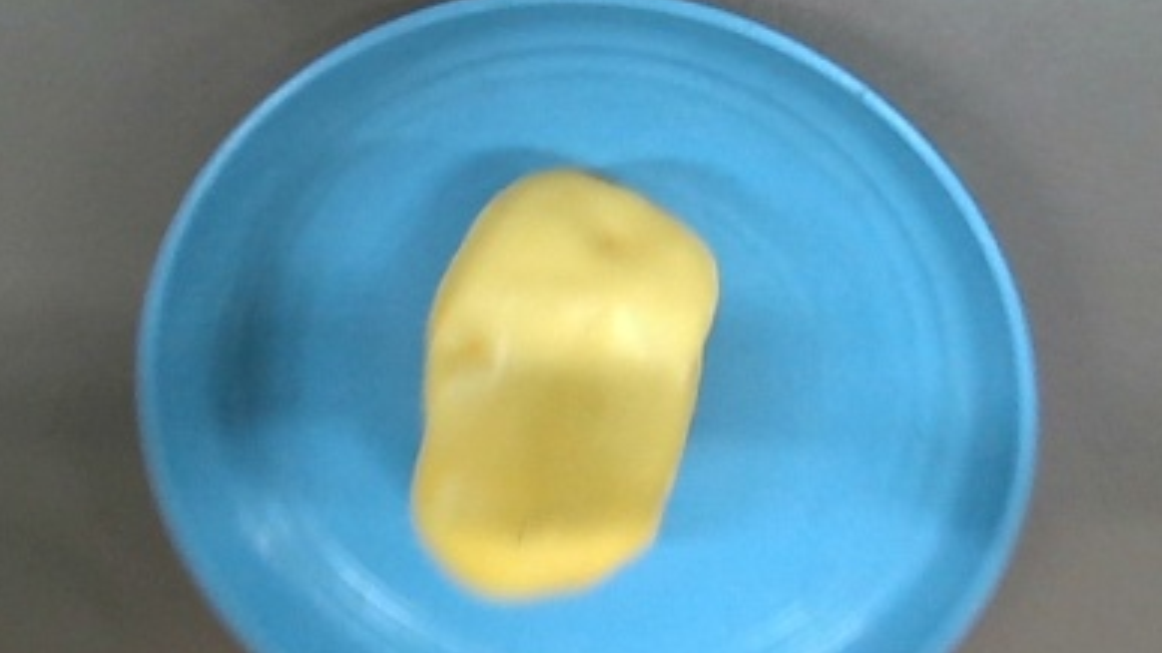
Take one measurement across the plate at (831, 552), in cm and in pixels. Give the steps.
Actual size ≈ 20.5 cm
Opposite edges: (139, 395), (1034, 395)
Size in the image = 1034 - 139 = 895 px
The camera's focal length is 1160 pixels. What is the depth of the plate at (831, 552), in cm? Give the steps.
Depth = focal length * actual size / size in the image = 1160 * 20.5 / 895 = 26.6 cm
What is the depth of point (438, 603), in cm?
29.9
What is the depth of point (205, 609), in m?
0.315
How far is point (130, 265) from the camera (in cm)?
28.4
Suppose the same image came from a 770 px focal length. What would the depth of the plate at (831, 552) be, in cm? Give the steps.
Depth = focal length * actual size / size in the image = 770 * 20.5 / 895 = 17.6 cm
